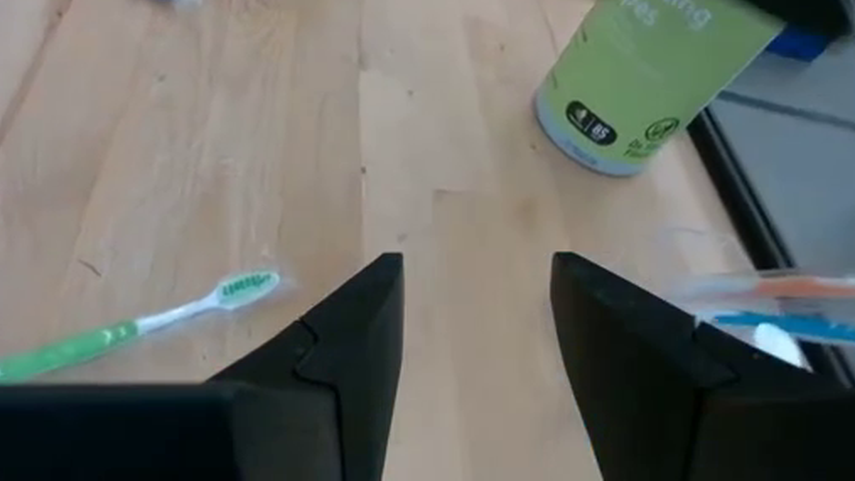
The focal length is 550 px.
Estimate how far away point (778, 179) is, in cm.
208.0
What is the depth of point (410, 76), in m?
0.408
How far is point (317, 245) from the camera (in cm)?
29.9
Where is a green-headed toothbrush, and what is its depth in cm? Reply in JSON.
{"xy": [247, 287], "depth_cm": 25.7}
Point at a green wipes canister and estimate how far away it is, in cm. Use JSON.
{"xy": [670, 34], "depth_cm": 32.3}
